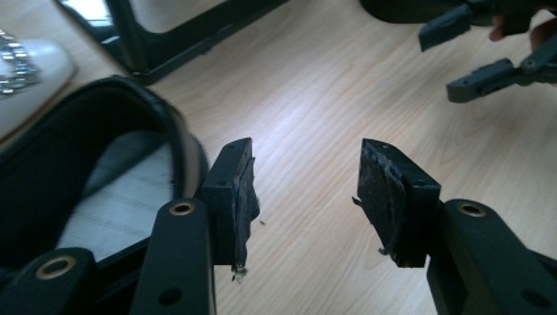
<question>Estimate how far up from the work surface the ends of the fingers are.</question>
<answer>113mm</answer>
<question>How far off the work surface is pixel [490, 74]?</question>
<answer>86mm</answer>
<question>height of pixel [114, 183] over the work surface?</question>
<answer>15mm</answer>
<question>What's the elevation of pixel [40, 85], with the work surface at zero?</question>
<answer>28mm</answer>
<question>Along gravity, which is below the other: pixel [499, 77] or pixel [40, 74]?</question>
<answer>Pixel [40, 74]</answer>
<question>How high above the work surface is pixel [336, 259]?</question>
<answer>0mm</answer>
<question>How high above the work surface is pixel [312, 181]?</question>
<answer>0mm</answer>
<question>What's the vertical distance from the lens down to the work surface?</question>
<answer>213mm</answer>
